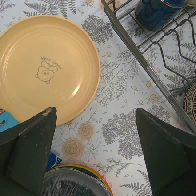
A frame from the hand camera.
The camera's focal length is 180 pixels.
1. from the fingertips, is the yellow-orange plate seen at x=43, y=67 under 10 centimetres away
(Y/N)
N.
